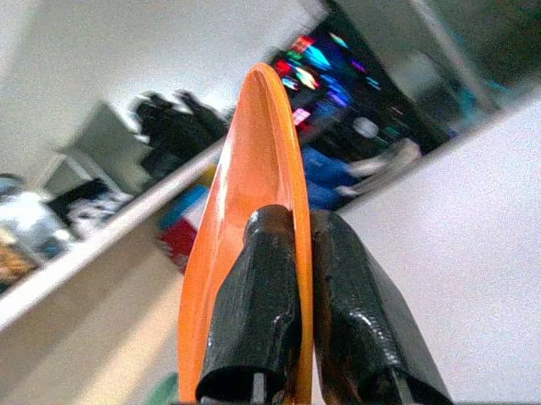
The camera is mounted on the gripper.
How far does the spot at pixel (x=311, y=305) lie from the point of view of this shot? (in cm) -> about 6.5 cm
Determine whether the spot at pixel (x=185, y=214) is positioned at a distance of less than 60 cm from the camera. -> no
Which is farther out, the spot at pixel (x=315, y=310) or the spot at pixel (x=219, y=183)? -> the spot at pixel (x=219, y=183)
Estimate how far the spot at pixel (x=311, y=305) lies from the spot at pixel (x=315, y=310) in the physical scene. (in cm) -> about 0.2 cm
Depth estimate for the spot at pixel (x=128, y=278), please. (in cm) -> about 88.6 cm
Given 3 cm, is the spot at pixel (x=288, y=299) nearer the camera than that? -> no
